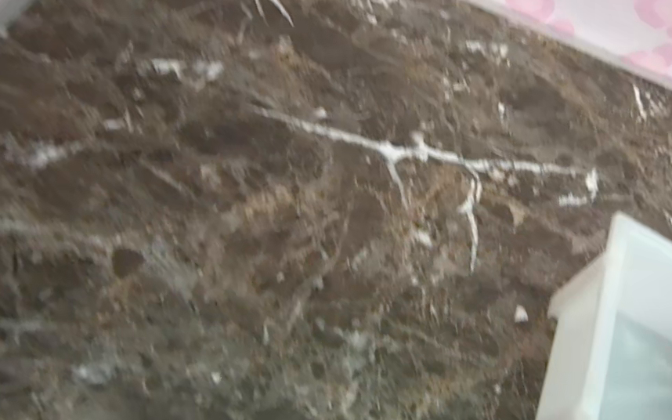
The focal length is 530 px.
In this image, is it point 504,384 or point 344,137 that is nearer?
point 504,384

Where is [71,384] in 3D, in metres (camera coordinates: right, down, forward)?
(-0.121, 0.078, 0.298)

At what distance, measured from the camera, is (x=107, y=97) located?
14.98 inches

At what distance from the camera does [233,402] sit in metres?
0.301

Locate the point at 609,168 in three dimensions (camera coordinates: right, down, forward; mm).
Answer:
(238, -34, 421)

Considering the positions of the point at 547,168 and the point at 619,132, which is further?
the point at 619,132

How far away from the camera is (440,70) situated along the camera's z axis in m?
0.443

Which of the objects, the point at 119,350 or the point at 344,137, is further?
the point at 344,137

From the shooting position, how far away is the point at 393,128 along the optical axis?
0.405 m

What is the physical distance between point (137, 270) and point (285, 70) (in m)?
0.170

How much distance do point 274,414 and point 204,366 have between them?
4.4 centimetres

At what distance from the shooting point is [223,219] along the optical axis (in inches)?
13.75

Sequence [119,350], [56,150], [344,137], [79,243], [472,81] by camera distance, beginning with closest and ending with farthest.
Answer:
[119,350], [79,243], [56,150], [344,137], [472,81]

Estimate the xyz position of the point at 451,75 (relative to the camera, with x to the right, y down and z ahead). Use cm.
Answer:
(10.0, -10.8, 44.2)

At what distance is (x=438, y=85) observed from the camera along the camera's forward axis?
0.434 metres

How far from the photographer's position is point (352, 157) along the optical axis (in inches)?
15.21

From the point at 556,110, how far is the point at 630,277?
178mm

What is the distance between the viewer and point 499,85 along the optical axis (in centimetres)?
44.7

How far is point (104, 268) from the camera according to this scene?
327mm

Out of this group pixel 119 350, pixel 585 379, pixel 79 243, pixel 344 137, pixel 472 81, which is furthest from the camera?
pixel 472 81

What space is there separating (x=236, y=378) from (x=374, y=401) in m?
0.075

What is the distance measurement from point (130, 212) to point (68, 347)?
0.075 m

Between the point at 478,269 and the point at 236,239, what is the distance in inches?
6.17
